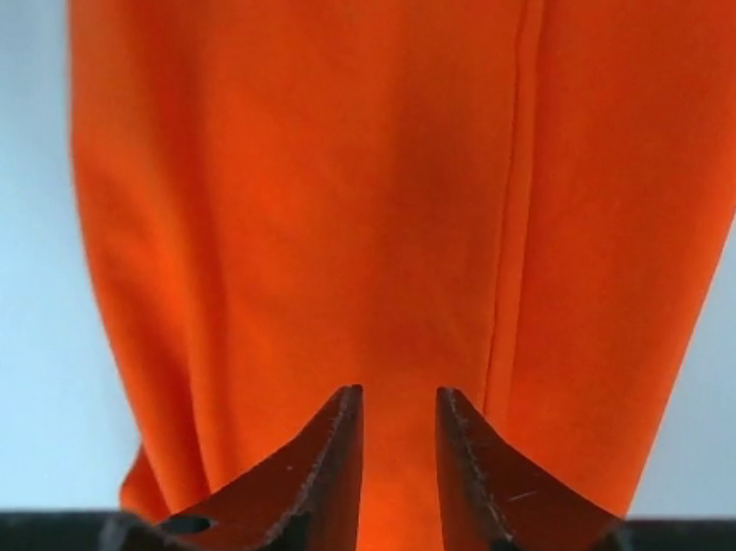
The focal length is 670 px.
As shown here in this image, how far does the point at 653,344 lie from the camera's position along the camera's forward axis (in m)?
0.185

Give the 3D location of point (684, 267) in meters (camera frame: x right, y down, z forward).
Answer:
(0.086, -0.002, 0.178)

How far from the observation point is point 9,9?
0.216 m

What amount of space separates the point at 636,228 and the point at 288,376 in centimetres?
11.2

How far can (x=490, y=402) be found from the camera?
7.68 inches

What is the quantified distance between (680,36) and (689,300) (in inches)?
2.70

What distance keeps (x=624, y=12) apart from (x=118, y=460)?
213 mm

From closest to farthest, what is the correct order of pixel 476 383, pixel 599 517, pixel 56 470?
pixel 599 517 → pixel 476 383 → pixel 56 470

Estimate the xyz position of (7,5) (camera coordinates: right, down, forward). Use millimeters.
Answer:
(-111, -83, 216)

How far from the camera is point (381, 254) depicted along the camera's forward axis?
7.75 inches

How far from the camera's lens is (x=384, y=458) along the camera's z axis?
207 mm

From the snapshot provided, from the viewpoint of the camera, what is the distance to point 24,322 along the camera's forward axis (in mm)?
234

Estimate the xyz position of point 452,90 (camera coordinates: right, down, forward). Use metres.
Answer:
(0.023, -0.049, 0.181)

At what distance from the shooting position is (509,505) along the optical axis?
0.261ft

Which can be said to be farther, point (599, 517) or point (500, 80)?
point (500, 80)

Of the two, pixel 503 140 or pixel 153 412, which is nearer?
pixel 503 140

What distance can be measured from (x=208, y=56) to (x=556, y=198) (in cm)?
10.5

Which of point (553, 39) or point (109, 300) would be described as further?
point (109, 300)

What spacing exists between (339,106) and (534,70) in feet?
0.175

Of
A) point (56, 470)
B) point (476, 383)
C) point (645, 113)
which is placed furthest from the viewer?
point (56, 470)

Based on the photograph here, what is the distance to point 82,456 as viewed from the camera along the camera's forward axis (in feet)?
0.786

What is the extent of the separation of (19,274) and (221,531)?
0.191m

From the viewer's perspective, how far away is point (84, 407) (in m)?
0.235
